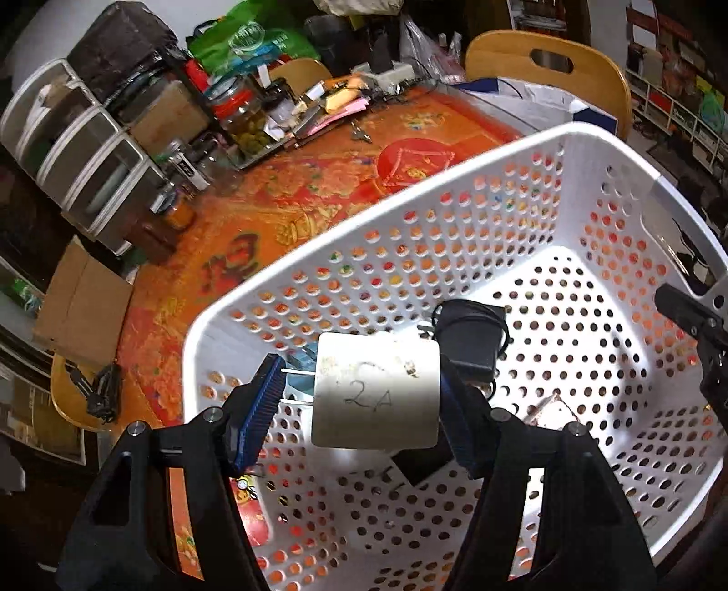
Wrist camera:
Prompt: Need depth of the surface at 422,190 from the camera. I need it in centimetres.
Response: 15.4

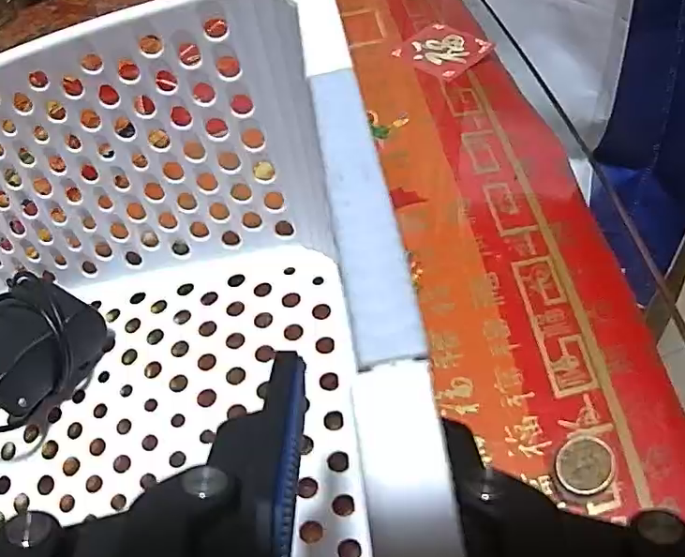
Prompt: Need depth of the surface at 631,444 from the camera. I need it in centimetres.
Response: 18.6

